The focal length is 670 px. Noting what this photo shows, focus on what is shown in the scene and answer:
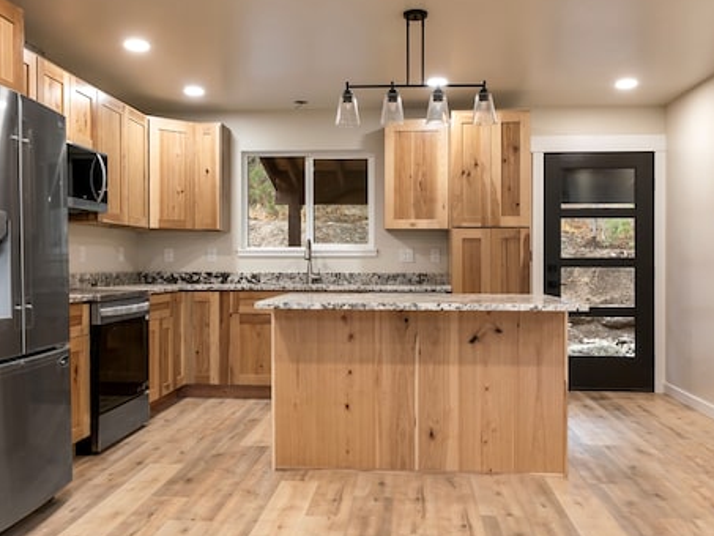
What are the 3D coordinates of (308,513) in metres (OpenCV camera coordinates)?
(-0.21, 1.05, 2.87)

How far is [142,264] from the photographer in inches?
232

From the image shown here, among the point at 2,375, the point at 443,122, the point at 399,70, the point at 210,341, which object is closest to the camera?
the point at 2,375

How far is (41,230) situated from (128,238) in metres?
2.99

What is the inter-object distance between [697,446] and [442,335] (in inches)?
68.6

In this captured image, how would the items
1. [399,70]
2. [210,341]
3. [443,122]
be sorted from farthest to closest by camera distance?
[210,341]
[399,70]
[443,122]

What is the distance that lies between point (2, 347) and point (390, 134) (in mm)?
3546

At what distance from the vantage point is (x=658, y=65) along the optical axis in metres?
4.40

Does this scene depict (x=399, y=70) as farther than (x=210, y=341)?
No

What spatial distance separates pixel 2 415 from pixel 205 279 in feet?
11.1

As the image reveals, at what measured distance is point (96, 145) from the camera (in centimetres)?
435

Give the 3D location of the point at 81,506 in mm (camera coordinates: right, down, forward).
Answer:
(-1214, 1050, 2943)

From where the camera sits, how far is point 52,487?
2.85m

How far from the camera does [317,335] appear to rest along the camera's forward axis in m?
3.46

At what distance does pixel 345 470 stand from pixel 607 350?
9.95ft

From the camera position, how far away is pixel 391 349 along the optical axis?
11.3ft

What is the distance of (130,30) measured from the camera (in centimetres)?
377

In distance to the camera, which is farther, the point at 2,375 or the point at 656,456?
the point at 656,456

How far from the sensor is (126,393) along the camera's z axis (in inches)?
160

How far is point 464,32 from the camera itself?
3776 millimetres

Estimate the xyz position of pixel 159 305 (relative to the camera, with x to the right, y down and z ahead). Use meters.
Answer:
(-1.42, 0.27, 4.80)

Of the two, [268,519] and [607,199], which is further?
[607,199]

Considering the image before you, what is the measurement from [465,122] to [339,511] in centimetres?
336
